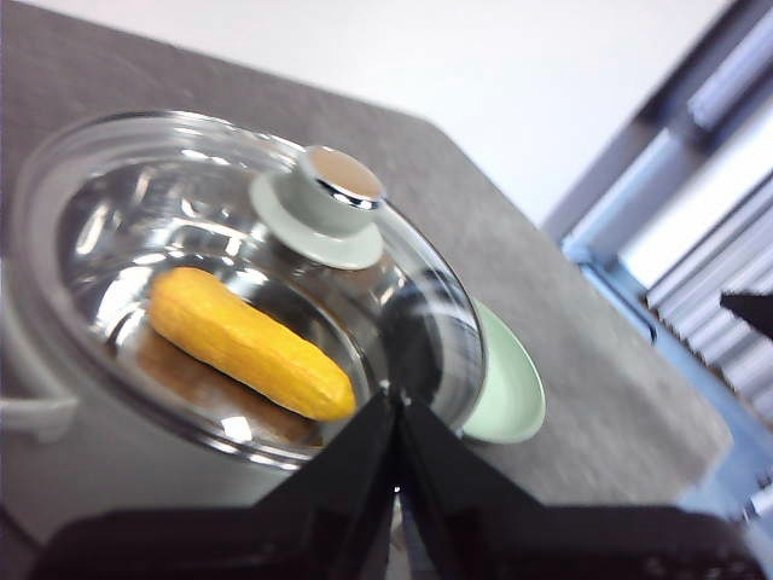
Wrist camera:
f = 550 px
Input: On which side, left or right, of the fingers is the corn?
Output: left
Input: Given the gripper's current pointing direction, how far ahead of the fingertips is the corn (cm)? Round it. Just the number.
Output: 16
